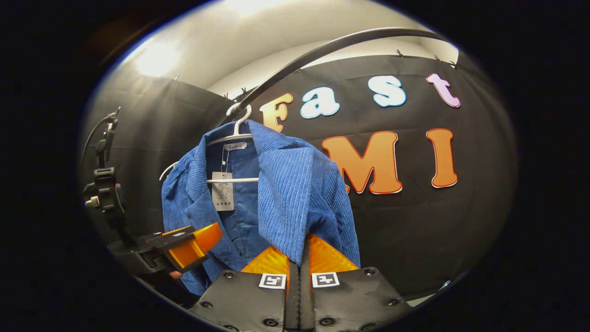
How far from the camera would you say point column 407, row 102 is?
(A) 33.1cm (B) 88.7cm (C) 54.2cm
(C)
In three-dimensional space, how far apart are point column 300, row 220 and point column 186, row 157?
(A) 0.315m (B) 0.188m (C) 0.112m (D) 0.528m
(A)
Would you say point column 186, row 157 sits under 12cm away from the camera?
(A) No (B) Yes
(A)
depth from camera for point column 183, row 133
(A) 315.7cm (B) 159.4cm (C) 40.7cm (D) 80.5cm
(D)
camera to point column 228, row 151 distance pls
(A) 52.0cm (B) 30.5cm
(B)
